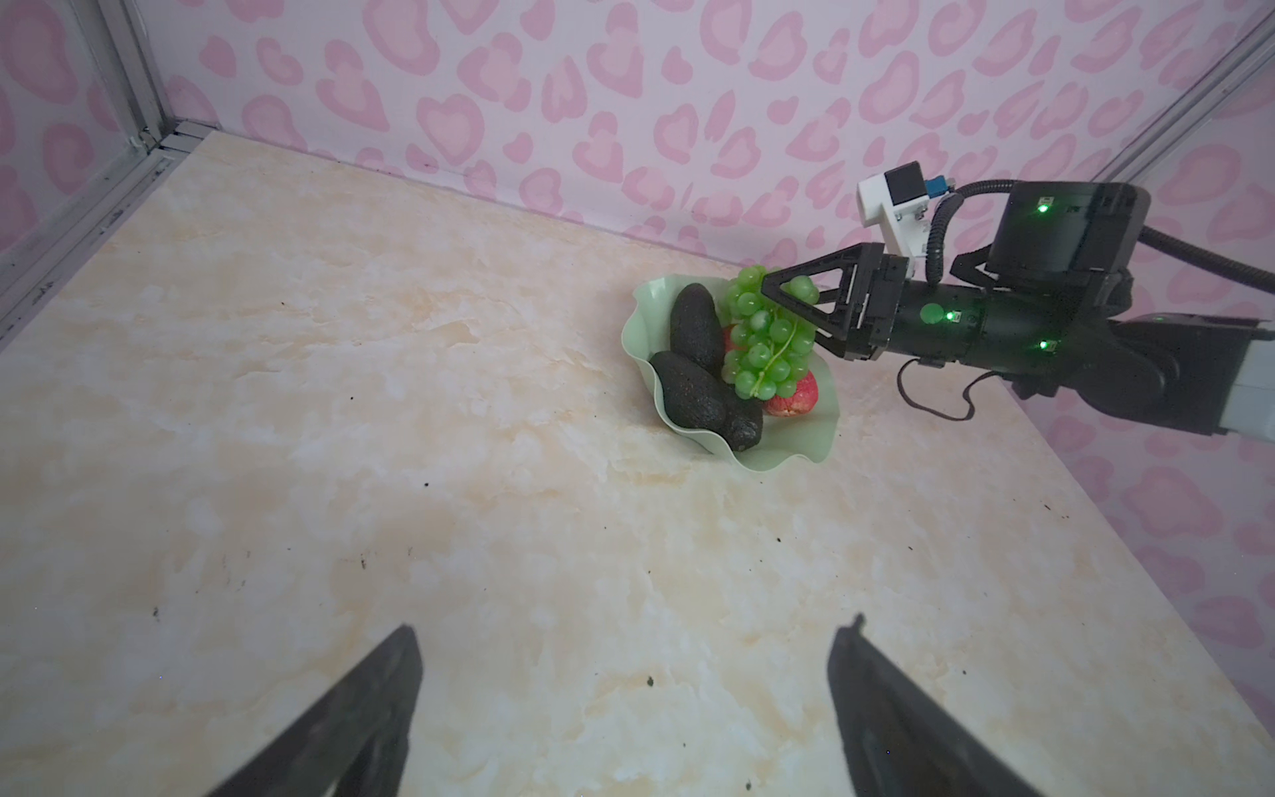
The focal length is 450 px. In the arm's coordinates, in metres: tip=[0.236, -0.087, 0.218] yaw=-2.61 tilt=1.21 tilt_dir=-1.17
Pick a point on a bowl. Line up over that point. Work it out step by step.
Bowl: pixel (803, 436)
Where the gripper would land: (487, 757)
Offset right in the picture ≈ 0.244 m
Offset up in the picture ≈ 0.228 m
Picture right, in the arm's axes = (cos(yaw), sin(yaw)) = (cos(-2.61), sin(-2.61)) = (-0.862, -0.507)
Picture up, in the arm's axes = (-sin(yaw), cos(yaw)) = (0.507, -0.862)
Move = offset right · picture right + offset up · picture up = 0.244 · (-0.862, -0.507) + 0.228 · (0.507, -0.862) = (-0.095, -0.320) m
New position = tip + move = (0.236, -0.087) + (-0.095, -0.320) = (0.141, -0.407) m
Length of the move = √((-0.095)² + (-0.320)²) = 0.334 m
Lined up before the move (within 0.02 m)? 0.334 ≥ 0.02, so no
